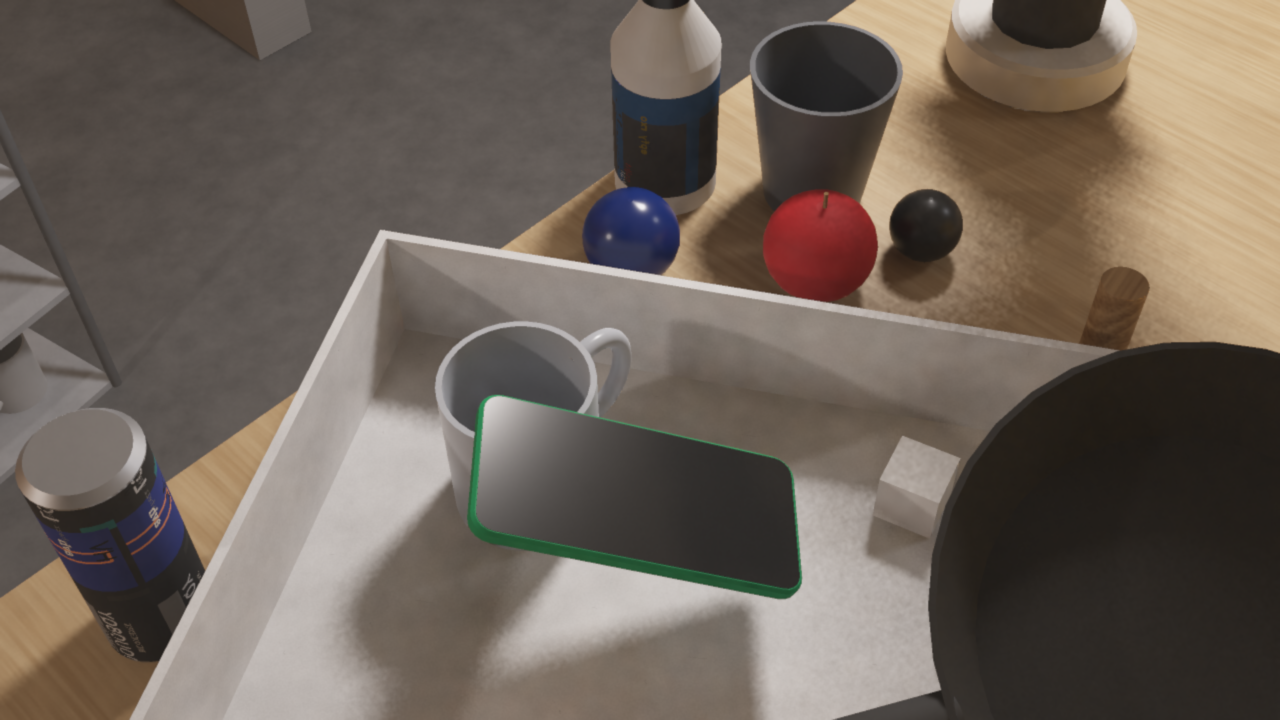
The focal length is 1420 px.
Looking at this photo, what's the depth of pixel (487, 176)?
Options: 221.9 cm | 121.4 cm

221.9 cm

dist the cup at (827, 84) to the can at (112, 526)?
Options: 49.3 cm | 11.8 cm | 24.2 cm | 5.8 cm

49.3 cm

I'm wondering how far the phone at (633, 498) is from pixel (1219, 648).
Options: 25.2 cm | 11.5 cm

25.2 cm

How far is pixel (6, 496) from where the picture was taken?
Options: 182.7 cm | 41.9 cm | 87.5 cm

182.7 cm

distance camera the phone at (633, 498)
Options: 7.9 cm | 62.8 cm | 31.4 cm | 15.7 cm

62.8 cm

Depth of the can at (112, 526) from the viewer?
Options: 59.0 cm | 120.3 cm | 14.2 cm | 28.9 cm

59.0 cm

Let me know the depth of the ball at (631, 232).
Options: 79.1 cm | 21.9 cm | 41.7 cm | 11.6 cm

79.1 cm

The ball at (631, 232) and pixel (721, 718): distance?
Options: 42.9 cm | 27.8 cm | 66.3 cm

27.8 cm

